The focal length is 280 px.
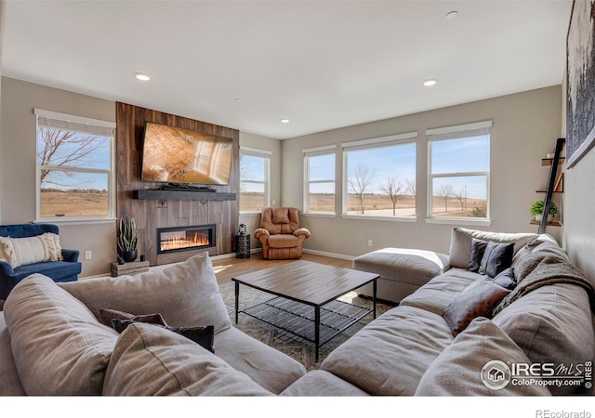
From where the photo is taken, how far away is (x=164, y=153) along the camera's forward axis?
4.35 m

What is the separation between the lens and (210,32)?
229 cm

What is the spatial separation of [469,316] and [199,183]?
4.41 m

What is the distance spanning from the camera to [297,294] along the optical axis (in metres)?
2.15

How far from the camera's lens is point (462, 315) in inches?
62.7

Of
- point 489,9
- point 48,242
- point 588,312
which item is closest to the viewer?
point 588,312

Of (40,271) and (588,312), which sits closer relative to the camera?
(588,312)

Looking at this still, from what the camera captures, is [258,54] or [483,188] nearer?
[258,54]

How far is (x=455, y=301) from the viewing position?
180 cm

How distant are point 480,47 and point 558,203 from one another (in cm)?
214

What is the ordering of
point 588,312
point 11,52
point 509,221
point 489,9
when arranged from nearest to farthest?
point 588,312
point 489,9
point 11,52
point 509,221

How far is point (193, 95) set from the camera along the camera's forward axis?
3.68 m

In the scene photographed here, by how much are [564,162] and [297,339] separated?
3063 millimetres

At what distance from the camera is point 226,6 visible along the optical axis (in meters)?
1.98

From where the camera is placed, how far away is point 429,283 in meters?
2.38

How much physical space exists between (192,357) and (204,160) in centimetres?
460

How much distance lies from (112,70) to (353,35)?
98.6 inches

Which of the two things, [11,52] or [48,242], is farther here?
[48,242]

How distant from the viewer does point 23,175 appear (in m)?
3.30

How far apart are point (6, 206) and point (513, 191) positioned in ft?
20.3

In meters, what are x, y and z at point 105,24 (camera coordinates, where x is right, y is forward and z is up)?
(-1.49, 2.17, 1.43)

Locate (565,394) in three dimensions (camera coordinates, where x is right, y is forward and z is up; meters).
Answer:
(0.74, 0.77, -0.51)

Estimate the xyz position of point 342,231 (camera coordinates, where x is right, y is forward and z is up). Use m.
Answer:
(0.88, 5.42, -0.44)
